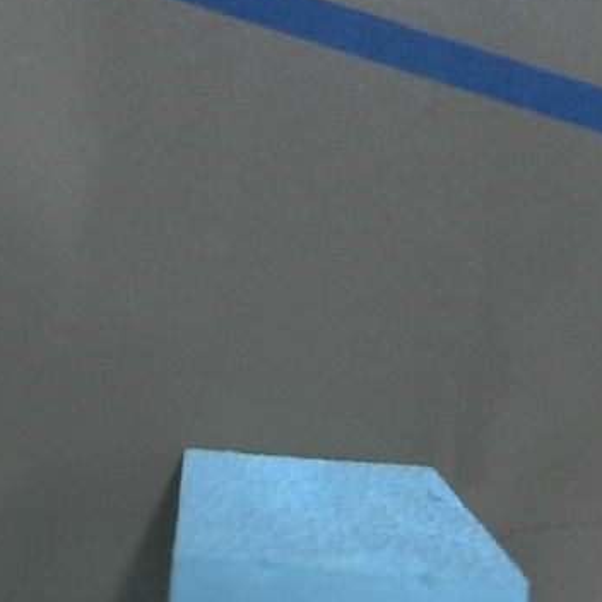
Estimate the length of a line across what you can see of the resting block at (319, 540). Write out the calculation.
True size ≈ 5.9 cm
Opposite edges: (175, 540), (493, 540)
Apparent size = 493 - 175 = 318 px
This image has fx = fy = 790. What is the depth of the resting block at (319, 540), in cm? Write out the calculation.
Distance from the camera = focal length * true size / apparent size = 790 * 5.9 / 318 = 14.7 cm
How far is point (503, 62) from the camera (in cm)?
18.6
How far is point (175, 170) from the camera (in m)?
0.18
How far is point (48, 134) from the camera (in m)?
0.18
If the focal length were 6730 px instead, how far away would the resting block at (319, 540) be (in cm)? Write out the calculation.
Distance from the camera = focal length * true size / apparent size = 6730 * 5.9 / 318 = 124.9 cm
